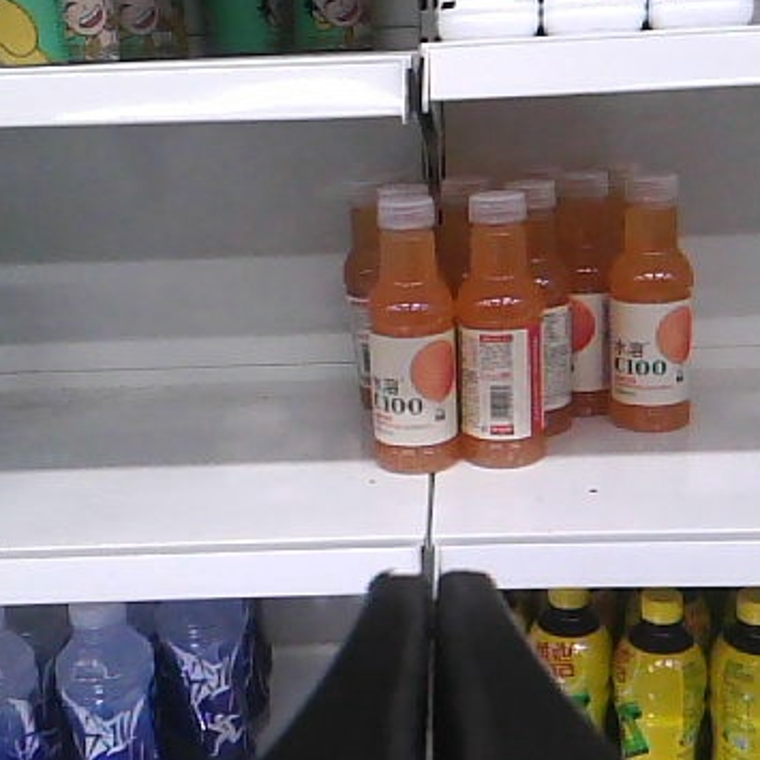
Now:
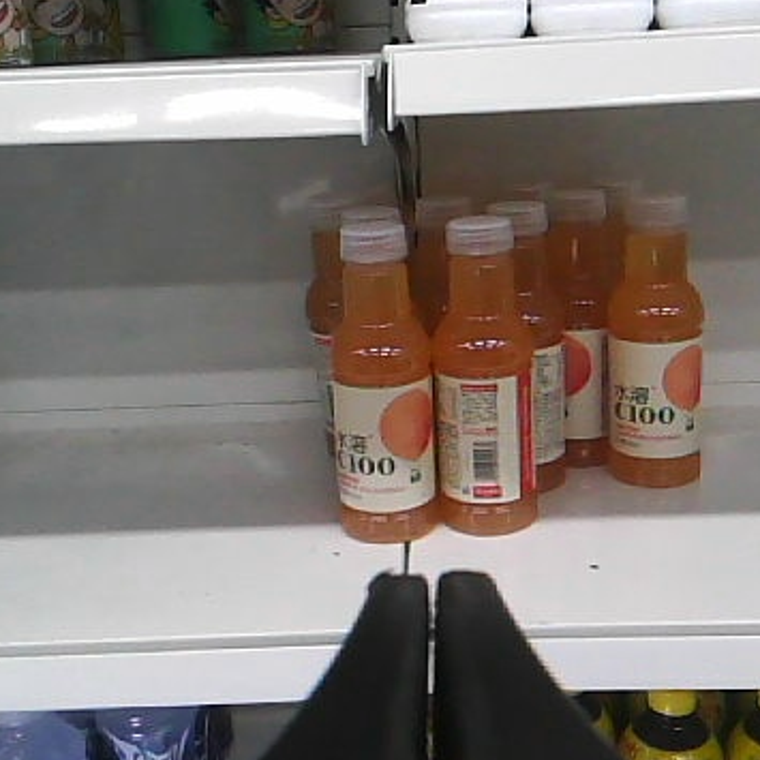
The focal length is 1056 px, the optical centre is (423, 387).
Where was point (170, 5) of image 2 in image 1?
[230, 9]
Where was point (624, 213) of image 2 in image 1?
[623, 190]
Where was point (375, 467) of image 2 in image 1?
[406, 407]
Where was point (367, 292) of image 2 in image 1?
[400, 255]
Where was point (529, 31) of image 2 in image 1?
[541, 31]
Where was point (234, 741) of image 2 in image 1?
[272, 674]
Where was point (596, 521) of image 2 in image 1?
[596, 457]
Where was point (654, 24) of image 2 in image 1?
[646, 26]
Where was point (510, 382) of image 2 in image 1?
[523, 333]
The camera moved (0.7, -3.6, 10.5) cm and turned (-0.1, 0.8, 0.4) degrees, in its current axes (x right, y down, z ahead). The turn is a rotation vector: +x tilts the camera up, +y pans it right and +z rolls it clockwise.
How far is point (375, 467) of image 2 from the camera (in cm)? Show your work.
In image 1: (406, 407)
Lens distortion: small
Without the rotation = (406, 407) rotated by (0.1, -0.8, -0.4) degrees = (391, 405)
Shift in y = 405 − 467 = -62 px
Pixels from centre = 405 − 387 = 18 px
Depth = (focal length × move down − pixels from centre × move ahead) / shift = (1056 × (-3.6) − 18 × 10.5) / (-62) = (-3801.6 − 189) / (-62) = -3990.6 / (-62) = 64.4 cm
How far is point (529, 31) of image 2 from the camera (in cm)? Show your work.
In image 1: (541, 31)
Lens distortion: small
Without the rotation = (541, 31) rotated by (0.1, -0.8, -0.4) degrees = (524, 29)
Shift in x = 524 − 529 = -5 px, too small to triangulate
Estimated depth ≈ 56.0 cm
